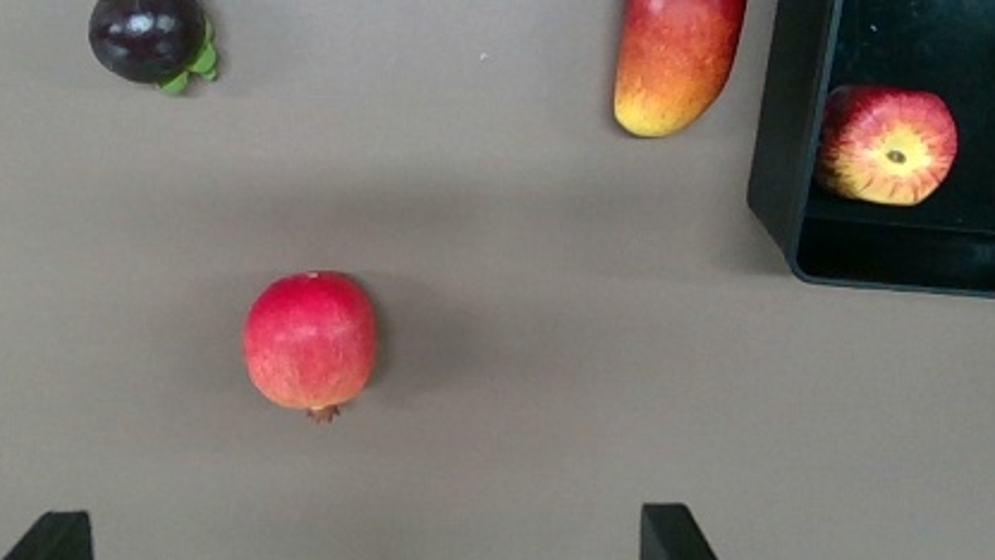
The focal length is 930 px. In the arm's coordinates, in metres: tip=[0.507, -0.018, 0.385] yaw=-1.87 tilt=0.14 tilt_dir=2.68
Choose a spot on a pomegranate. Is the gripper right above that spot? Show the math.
Pomegranate: pixel (309, 333)
Where the gripper would land: (428, 131)
Error right in the image ≈ -0.065 m
Error up in the image ≈ -0.099 m
Image right, in the arm's axes = (cos(yaw), sin(yaw)) = (cos(-1.87), sin(-1.87)) = (-0.295, -0.956)
Image up, in the arm's axes = (-sin(yaw), cos(yaw)) = (0.956, -0.295)
Move = error right × image right + error up × image up = -0.065 × (-0.295, -0.956) + (-0.099) × (0.956, -0.295) = (-0.075, 0.091) m
Target = tip + move = (0.507, -0.018) + (-0.075, 0.091) = (0.432, 0.073) m
Length of the move = √((-0.075)² + 0.091²) = 0.118 m
Lined up (within 0.02 m)? 0.118 ≥ 0.02, so no
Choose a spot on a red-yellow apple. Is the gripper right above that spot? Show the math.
Red-yellow apple: pixel (888, 144)
Where the gripper would land: (428, 131)
Error right in the image ≈ 0.243 m
Error up in the image ≈ 0.000 m
Image right, in the arm's axes = (cos(yaw), sin(yaw)) = (cos(-1.87), sin(-1.87)) = (-0.295, -0.956)
Image up, in the arm's axes = (-sin(yaw), cos(yaw)) = (0.956, -0.295)
Move = error right × image right + error up × image up = 0.243 × (-0.295, -0.956) + 0.000 × (0.956, -0.295) = (-0.072, -0.232) m
Target = tip + move = (0.507, -0.018) + (-0.072, -0.232) = (0.435, -0.250) m
Length of the move = √((-0.072)² + (-0.232)²) = 0.243 m
Lined up (within 0.02 m)? 0.243 ≥ 0.02, so no
